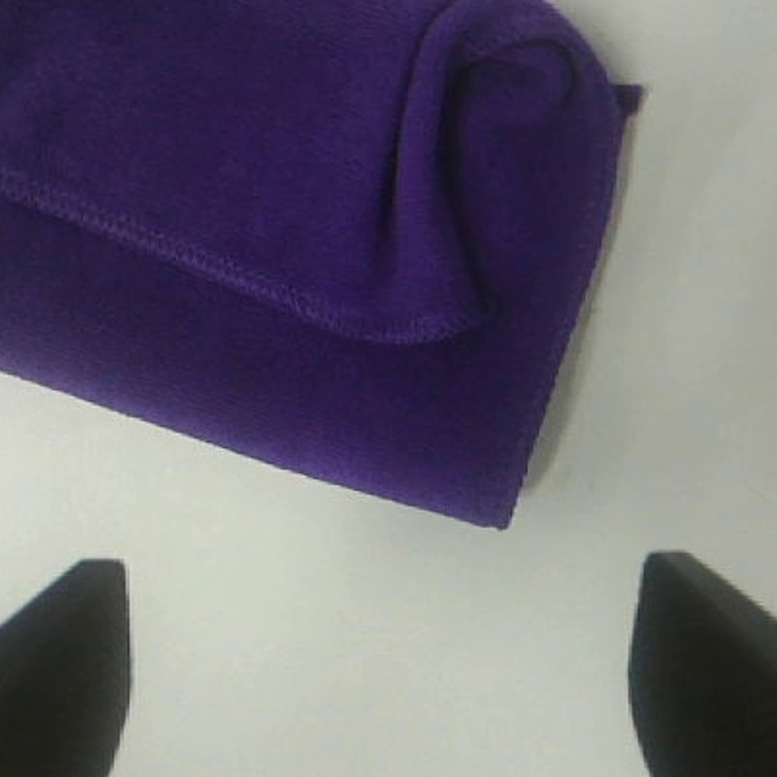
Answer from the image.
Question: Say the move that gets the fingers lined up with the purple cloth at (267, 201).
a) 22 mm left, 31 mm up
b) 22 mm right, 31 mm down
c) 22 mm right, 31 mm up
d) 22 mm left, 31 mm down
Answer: a

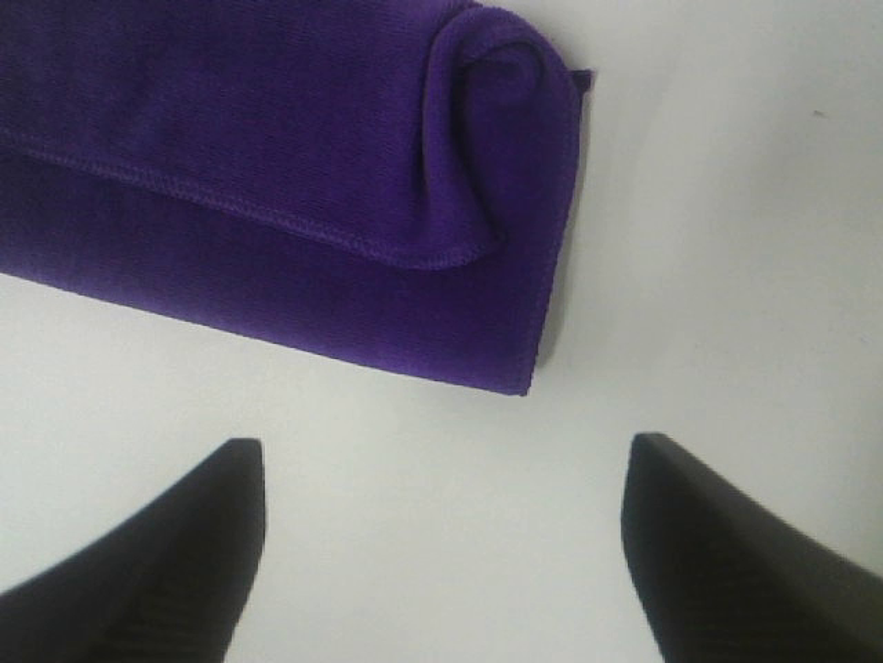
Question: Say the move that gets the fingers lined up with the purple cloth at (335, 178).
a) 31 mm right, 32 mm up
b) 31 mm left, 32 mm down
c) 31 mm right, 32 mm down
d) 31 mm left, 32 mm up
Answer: d

